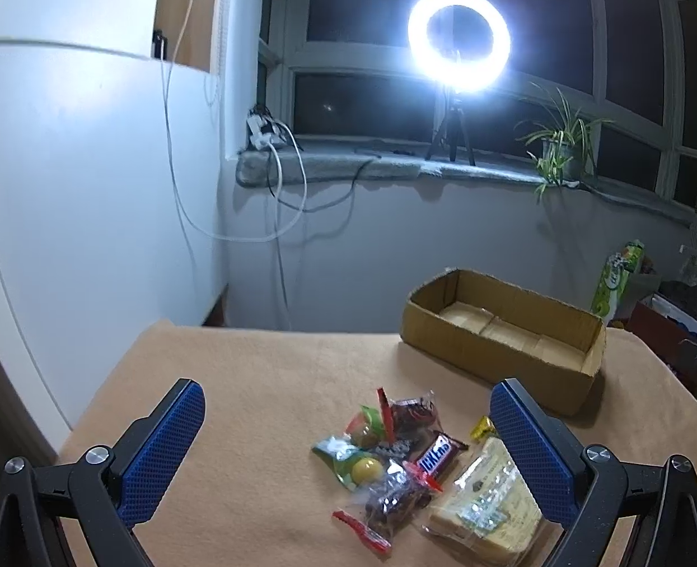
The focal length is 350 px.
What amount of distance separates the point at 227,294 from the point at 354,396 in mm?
626

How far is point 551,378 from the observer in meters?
0.312

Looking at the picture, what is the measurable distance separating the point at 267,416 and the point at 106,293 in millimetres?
249

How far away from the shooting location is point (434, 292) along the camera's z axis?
0.497 meters

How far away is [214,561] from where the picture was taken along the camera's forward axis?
17.7cm

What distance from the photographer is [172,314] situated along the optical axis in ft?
1.776

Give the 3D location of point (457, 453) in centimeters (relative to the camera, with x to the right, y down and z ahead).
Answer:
(10.0, 15.5, 27.6)

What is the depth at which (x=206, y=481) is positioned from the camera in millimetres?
243

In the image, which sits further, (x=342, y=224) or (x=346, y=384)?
(x=342, y=224)

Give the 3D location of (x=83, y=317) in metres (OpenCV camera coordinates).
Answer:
(-0.297, 0.038, 0.301)

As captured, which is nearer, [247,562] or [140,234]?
[247,562]

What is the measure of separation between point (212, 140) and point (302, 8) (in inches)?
39.12

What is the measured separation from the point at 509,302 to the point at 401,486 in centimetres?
35.8

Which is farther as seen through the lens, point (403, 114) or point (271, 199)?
point (403, 114)

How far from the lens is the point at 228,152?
746 mm

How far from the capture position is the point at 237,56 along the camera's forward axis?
69.3 centimetres

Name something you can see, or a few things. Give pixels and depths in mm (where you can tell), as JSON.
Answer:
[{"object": "green packet", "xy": [349, 461], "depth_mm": 266}, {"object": "white cabinet", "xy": [75, 190], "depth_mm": 273}, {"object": "wrapped sandwich", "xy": [489, 509], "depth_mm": 198}, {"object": "open cardboard box", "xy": [506, 335]}, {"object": "tan tablecloth", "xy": [254, 403], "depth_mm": 338}]

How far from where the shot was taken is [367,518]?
0.742 feet
